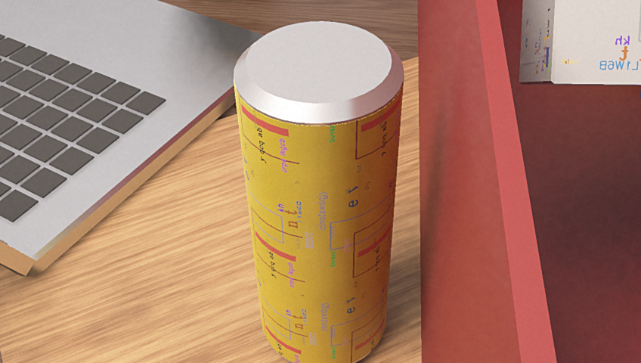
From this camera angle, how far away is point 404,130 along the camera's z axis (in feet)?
1.354

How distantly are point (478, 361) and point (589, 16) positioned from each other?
0.365 feet

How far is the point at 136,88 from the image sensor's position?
0.424 m

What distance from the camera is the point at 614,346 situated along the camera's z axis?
303 mm

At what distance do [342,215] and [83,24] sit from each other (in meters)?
0.312

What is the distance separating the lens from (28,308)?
326 millimetres

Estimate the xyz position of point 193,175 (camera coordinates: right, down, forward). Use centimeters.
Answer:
(-6.7, -0.3, 38.8)

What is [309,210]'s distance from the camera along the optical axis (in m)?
0.234

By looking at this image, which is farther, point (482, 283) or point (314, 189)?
point (314, 189)

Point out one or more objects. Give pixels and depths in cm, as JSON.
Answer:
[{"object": "can", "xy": [320, 184], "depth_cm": 22.6}]

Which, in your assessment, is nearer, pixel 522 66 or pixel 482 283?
pixel 482 283

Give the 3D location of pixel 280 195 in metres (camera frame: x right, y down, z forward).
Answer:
(-0.013, 0.004, 0.234)

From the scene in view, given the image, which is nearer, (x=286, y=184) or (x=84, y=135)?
(x=286, y=184)

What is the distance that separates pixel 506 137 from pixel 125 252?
24.7cm

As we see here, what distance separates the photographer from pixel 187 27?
0.474 m

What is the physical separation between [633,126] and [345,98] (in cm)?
25.6

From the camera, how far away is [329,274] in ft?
0.839

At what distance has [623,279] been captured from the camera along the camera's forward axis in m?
0.329
